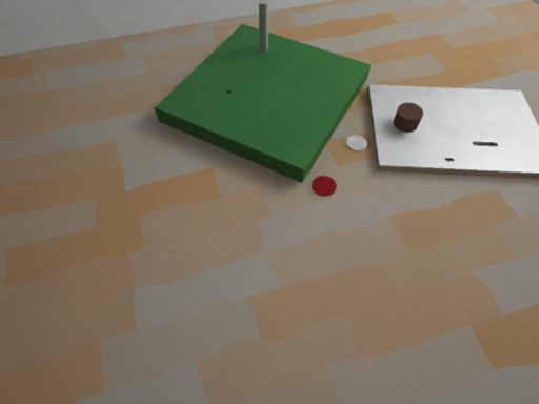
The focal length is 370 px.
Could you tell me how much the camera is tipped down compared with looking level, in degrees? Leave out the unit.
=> 56
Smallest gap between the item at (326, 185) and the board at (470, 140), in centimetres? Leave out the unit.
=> 5
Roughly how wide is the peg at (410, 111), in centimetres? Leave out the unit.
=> 3
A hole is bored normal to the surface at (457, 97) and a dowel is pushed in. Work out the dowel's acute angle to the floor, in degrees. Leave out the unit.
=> 90
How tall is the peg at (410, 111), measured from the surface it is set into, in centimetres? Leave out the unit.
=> 2
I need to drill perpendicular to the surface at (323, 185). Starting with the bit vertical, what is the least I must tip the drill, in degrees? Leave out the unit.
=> 0
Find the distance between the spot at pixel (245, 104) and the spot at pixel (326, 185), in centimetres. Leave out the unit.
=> 13
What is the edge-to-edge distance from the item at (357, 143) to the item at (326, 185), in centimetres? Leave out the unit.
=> 5
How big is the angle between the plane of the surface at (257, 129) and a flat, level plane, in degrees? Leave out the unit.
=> 0
